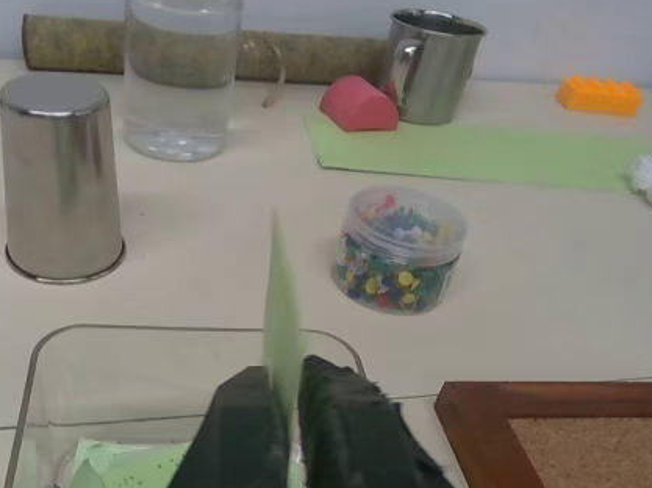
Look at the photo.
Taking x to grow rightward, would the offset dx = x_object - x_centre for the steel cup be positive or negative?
negative
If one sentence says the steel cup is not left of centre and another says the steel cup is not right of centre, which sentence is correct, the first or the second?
the second
